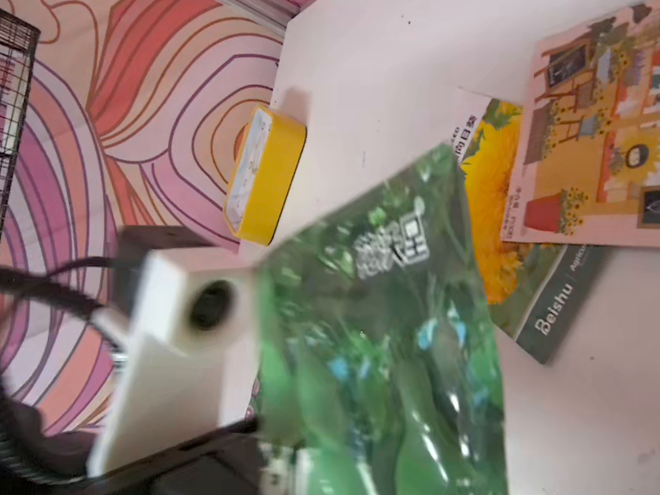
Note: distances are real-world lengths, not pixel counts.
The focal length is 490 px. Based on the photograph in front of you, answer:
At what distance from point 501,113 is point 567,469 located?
0.208m

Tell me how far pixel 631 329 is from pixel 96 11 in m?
0.725

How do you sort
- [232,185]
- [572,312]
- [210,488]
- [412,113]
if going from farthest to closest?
[232,185], [412,113], [572,312], [210,488]

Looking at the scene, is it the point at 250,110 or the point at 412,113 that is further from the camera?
the point at 250,110

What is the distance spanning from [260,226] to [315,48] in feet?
0.714

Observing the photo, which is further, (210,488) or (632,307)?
(632,307)

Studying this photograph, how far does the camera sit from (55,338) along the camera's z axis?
0.698 m

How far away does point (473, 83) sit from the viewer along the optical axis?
347 millimetres

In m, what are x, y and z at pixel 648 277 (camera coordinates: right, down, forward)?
(0.147, 0.013, 0.202)

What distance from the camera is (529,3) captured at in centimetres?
31.4

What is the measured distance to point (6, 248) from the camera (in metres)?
0.669

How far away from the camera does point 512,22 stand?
1.065 ft

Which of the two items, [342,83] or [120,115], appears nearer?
[342,83]

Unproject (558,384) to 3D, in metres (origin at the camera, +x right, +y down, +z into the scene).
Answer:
(0.118, 0.066, 0.231)

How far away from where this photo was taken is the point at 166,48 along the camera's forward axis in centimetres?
73.6

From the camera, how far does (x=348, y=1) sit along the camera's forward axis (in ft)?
1.886

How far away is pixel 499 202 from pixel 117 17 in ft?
2.004

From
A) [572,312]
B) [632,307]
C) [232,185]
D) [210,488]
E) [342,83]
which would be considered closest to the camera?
[210,488]

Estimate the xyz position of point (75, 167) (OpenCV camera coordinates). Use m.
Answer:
(-0.318, -0.092, 0.697)

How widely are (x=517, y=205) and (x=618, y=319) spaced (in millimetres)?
92

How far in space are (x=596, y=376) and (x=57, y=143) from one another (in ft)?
2.248

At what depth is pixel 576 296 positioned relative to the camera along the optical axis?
0.762ft

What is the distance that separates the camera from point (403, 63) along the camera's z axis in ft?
1.443
